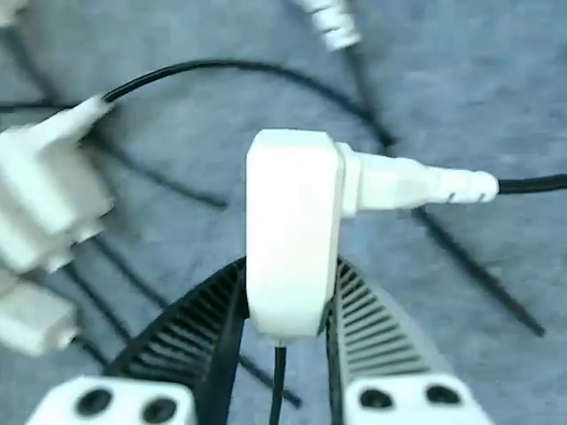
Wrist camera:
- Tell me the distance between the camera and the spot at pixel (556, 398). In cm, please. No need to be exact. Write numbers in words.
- seventeen centimetres
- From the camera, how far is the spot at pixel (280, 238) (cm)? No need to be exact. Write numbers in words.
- ten centimetres
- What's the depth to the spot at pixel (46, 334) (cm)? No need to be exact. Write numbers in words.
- twenty-one centimetres
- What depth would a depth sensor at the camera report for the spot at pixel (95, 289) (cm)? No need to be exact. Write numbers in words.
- twenty-two centimetres
